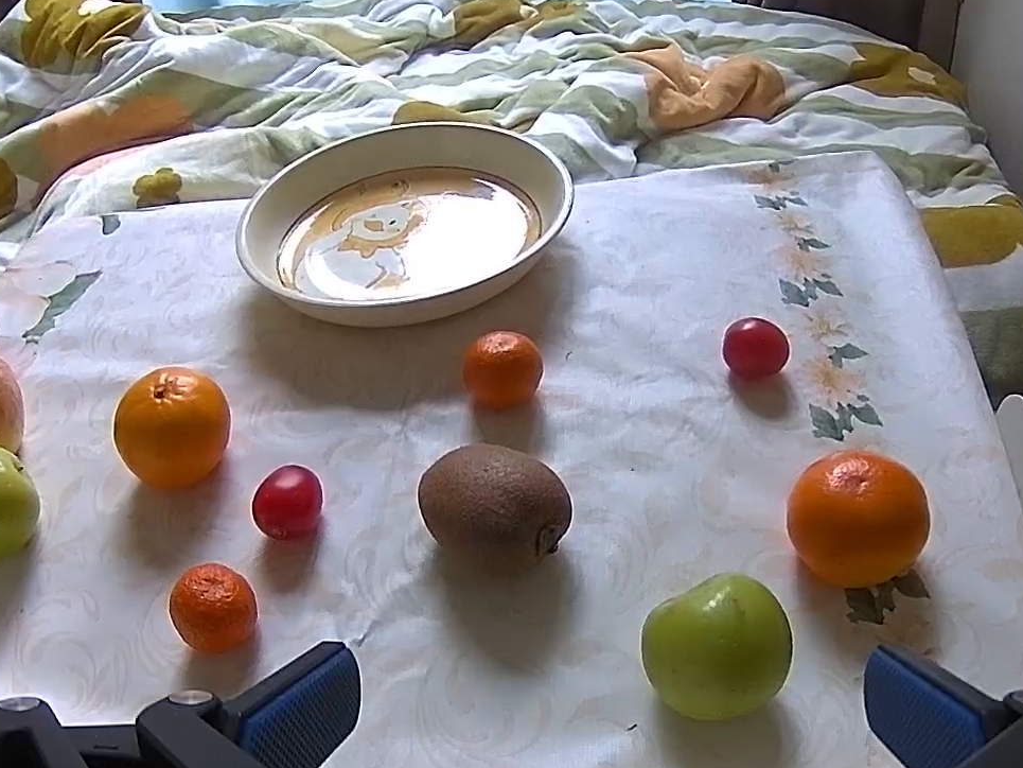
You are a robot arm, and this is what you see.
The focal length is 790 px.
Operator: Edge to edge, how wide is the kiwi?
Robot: 6.0 cm
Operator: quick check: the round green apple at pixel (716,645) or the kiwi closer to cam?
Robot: the round green apple
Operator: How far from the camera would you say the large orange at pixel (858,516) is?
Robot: 28.5 cm
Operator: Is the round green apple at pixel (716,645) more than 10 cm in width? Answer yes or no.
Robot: no
